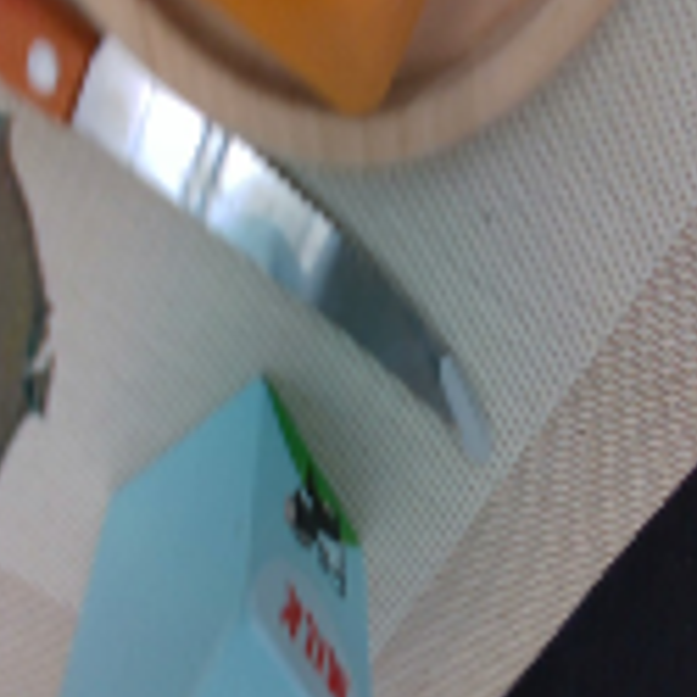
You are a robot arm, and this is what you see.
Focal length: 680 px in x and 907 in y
The range from the camera to the spot at pixel <649, 320> is 16.2 cm.
Of the spot at pixel <604, 58> and the spot at pixel <292, 398>, the more remote from the camera is the spot at pixel <292, 398>.
Looking through the camera, the spot at pixel <465, 19> is about 13.6 cm away.
The camera sees the spot at pixel <225, 381> at a depth of 16.8 cm.
